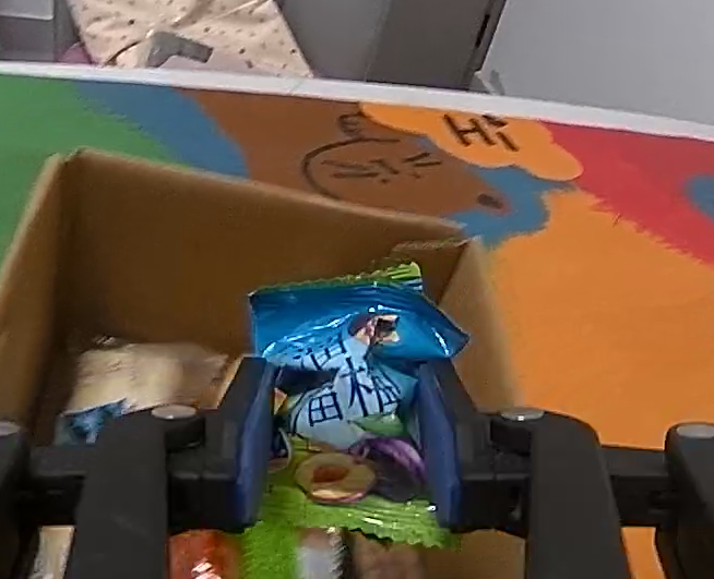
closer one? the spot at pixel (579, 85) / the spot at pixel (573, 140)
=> the spot at pixel (573, 140)
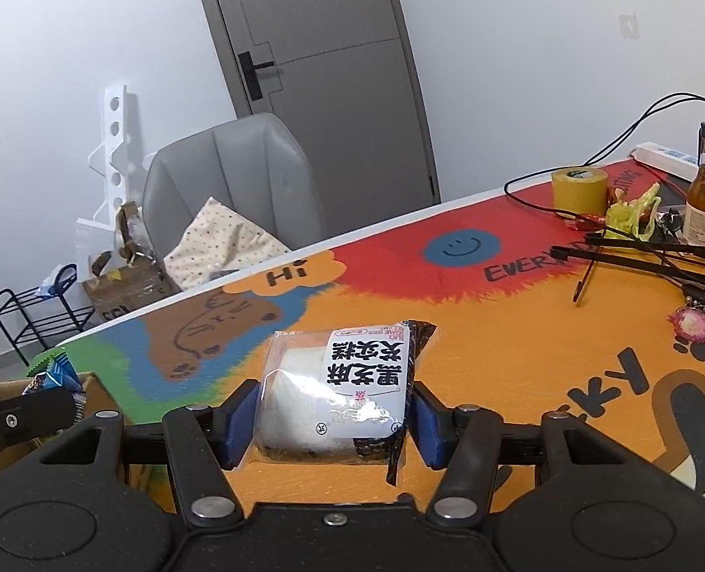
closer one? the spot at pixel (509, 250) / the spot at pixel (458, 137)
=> the spot at pixel (509, 250)
